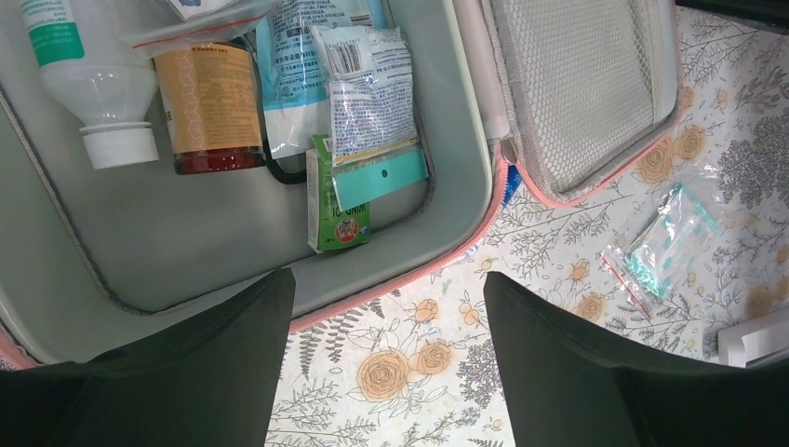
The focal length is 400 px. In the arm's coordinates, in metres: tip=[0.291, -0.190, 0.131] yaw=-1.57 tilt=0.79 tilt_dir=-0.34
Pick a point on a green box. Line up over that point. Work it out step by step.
Green box: at (338, 227)
Where the gripper would land: (342, 239)
Gap right in the picture ≈ -0.003 m
Gap up in the picture ≈ 0.007 m
Picture right, in the arm's axes = (cos(yaw), sin(yaw)) = (cos(-1.57), sin(-1.57)) = (0.001, -1.000)
Picture up, in the arm's axes = (-sin(yaw), cos(yaw)) = (1.000, 0.001)
Move = gap right × picture right + gap up × picture up = -0.003 × (0.001, -1.000) + 0.007 × (1.000, 0.001) = (0.007, 0.003) m
Target = tip + move = (0.291, -0.190) + (0.007, 0.003) = (0.298, -0.187) m
Distance to move = √(0.007² + 0.003²) = 0.008 m
Already lined up (within 0.02 m)? 0.008 < 0.02, so yes
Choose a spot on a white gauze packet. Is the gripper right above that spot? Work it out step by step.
White gauze packet: at (363, 51)
Where the gripper would land: (342, 239)
Gap right in the picture ≈ 0.010 m
Gap up in the picture ≈ 0.102 m
Picture right, in the arm's axes = (cos(yaw), sin(yaw)) = (cos(-1.57), sin(-1.57)) = (0.001, -1.000)
Picture up, in the arm's axes = (-sin(yaw), cos(yaw)) = (1.000, 0.001)
Move = gap right × picture right + gap up × picture up = 0.010 × (0.001, -1.000) + 0.102 × (1.000, 0.001) = (0.102, -0.010) m
Target = tip + move = (0.291, -0.190) + (0.102, -0.010) = (0.393, -0.200) m
Distance to move = √(0.102² + (-0.010)²) = 0.102 m
Lined up (within 0.02 m)? 0.102 ≥ 0.02, so no
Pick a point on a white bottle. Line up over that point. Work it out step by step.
White bottle: at (97, 74)
Where the gripper would land: (342, 239)
Gap right in the picture ≈ -0.111 m
Gap up in the picture ≈ 0.081 m
Picture right, in the arm's axes = (cos(yaw), sin(yaw)) = (cos(-1.57), sin(-1.57)) = (0.001, -1.000)
Picture up, in the arm's axes = (-sin(yaw), cos(yaw)) = (1.000, 0.001)
Move = gap right × picture right + gap up × picture up = -0.111 × (0.001, -1.000) + 0.081 × (1.000, 0.001) = (0.081, 0.111) m
Target = tip + move = (0.291, -0.190) + (0.081, 0.111) = (0.372, -0.079) m
Distance to move = √(0.081² + 0.111²) = 0.137 m
Already lined up (within 0.02 m)? 0.137 ≥ 0.02, so no
